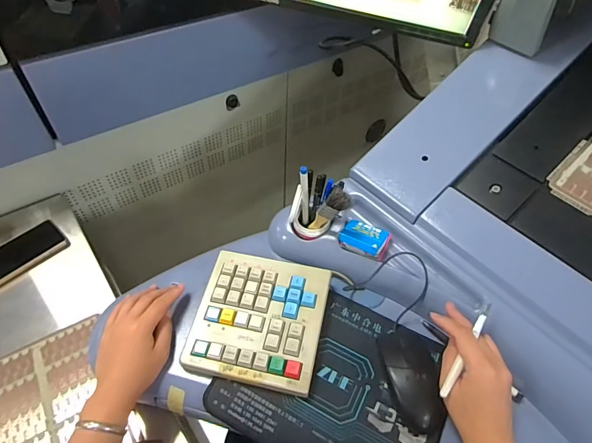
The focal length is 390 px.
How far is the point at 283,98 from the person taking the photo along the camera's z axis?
1029 mm

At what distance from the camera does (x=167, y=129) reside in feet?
2.91

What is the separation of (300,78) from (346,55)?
5.96 inches

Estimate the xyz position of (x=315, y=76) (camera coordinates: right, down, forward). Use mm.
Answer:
(53, -391, 1043)

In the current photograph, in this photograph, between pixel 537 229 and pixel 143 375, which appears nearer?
pixel 143 375

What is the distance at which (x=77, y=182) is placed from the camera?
834 millimetres

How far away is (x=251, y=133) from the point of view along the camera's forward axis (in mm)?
1040

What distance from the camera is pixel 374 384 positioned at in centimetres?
46.5

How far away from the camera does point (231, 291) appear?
19.96 inches

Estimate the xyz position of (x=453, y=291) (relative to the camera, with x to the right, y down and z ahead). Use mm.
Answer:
(202, 90, 499)

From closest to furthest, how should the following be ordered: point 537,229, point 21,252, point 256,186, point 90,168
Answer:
point 537,229 → point 21,252 → point 90,168 → point 256,186

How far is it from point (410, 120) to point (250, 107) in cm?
49.0

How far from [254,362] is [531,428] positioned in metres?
0.33

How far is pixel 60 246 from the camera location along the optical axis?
70.2cm

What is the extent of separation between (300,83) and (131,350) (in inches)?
31.61

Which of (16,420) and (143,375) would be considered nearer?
(143,375)

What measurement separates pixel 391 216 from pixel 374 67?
76.4 cm

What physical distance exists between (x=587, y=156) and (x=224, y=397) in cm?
55.1

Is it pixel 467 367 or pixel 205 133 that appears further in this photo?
pixel 205 133

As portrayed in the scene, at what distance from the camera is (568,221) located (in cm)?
48.6

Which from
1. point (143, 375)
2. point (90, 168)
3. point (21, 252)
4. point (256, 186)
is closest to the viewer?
point (143, 375)

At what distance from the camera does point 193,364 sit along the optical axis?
1.503 feet

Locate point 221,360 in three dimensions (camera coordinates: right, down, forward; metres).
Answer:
(-0.088, 0.165, 0.459)
